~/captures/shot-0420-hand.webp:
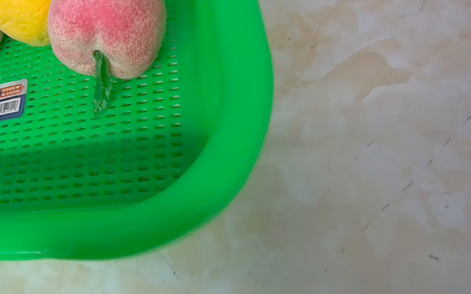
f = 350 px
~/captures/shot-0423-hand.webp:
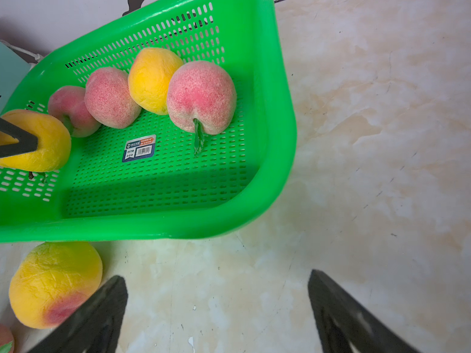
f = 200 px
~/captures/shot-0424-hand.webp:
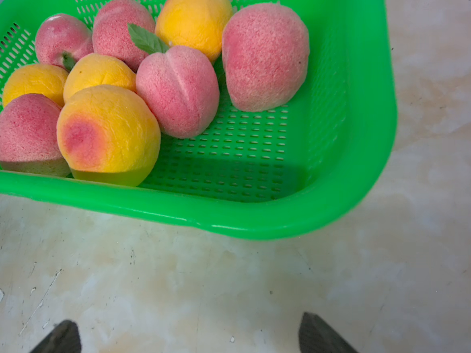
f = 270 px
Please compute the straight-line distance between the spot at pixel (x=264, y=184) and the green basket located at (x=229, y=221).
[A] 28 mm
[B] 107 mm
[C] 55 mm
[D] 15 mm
B
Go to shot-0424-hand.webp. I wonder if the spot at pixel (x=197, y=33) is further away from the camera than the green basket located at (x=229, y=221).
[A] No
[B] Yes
B
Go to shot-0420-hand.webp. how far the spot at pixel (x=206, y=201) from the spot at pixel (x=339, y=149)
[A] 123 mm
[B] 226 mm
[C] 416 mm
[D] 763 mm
A
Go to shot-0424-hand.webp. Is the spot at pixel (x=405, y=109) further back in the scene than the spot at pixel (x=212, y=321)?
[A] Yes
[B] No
A
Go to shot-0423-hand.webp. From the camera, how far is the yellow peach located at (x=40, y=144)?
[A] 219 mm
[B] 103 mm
A
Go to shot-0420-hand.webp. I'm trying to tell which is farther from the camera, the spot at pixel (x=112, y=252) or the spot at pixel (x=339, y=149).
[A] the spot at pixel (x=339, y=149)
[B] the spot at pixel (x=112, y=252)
A
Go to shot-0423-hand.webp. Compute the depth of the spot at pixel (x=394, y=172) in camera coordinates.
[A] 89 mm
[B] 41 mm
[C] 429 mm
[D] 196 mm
D
